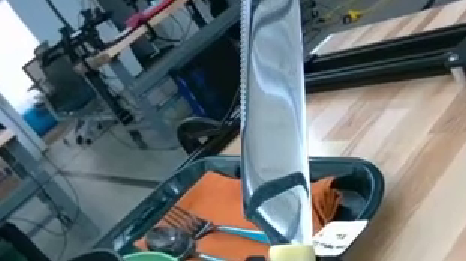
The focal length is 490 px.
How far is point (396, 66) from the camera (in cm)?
54.5
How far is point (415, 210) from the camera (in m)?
0.362
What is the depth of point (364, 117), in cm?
52.6
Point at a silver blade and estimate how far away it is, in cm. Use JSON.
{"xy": [276, 194], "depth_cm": 11.3}
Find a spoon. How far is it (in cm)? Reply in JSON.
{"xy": [167, 239], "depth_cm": 49.3}
